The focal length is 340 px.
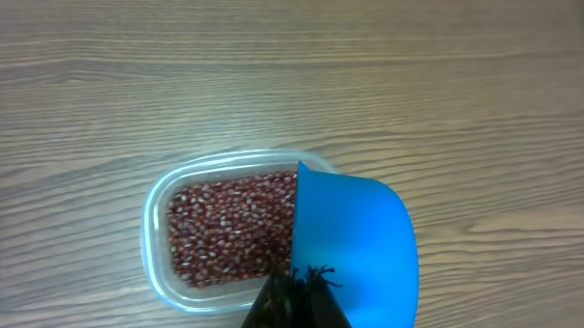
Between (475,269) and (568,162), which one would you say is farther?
(568,162)

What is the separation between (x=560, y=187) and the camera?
40.6cm

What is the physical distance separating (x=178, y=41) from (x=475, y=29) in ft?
1.201

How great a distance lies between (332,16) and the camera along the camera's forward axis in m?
0.392

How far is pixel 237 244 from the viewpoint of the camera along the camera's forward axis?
29.7 cm

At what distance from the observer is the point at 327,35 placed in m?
0.387

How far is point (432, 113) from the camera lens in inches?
15.44

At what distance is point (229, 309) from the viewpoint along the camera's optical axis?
258mm

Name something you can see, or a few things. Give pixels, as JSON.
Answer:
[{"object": "small blue scoop", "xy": [354, 252]}, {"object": "clear rectangular plastic tub", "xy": [162, 240]}]

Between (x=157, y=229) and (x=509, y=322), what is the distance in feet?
1.251

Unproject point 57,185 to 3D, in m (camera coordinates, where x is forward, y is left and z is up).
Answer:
(0.310, 0.212, -0.019)

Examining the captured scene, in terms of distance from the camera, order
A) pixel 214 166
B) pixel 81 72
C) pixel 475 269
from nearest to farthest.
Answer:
pixel 214 166 < pixel 81 72 < pixel 475 269

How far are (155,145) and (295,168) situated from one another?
140 millimetres

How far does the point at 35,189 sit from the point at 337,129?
29.1cm

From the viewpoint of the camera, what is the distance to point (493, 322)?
35.9 centimetres

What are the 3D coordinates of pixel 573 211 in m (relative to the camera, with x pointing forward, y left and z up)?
(0.402, -0.350, -0.059)

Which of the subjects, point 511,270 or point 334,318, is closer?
point 334,318

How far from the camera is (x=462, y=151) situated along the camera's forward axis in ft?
1.280
